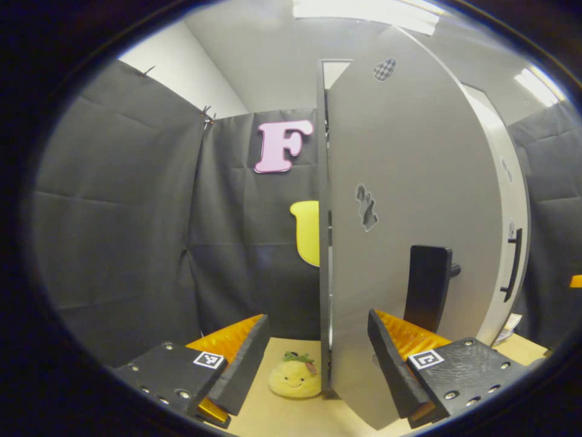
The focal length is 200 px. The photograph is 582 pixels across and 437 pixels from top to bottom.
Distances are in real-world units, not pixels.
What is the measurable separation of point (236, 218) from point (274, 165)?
33.5 cm

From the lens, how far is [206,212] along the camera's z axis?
2.897 ft

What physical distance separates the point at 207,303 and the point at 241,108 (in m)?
2.547

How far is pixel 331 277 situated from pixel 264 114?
1.068 meters

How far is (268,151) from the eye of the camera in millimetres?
923

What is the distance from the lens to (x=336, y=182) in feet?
0.969

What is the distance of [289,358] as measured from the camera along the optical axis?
502 mm

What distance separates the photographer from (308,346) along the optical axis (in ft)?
2.441

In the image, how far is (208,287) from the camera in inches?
32.16

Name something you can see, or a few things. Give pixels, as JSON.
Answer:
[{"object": "wooden floor", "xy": [289, 419]}, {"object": "yellow smiling plush toy", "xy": [295, 376]}]

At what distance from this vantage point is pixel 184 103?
2.590ft

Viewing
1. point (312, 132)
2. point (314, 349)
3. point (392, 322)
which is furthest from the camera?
point (312, 132)

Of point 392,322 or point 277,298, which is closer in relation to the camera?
point 392,322

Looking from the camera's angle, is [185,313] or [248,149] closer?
[185,313]

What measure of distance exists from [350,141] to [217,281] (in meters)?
0.855

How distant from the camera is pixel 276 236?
0.848 metres

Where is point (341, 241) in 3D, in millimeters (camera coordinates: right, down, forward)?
(75, 40, 280)

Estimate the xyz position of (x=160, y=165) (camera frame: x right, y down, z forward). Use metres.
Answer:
(-0.614, -0.270, 0.719)
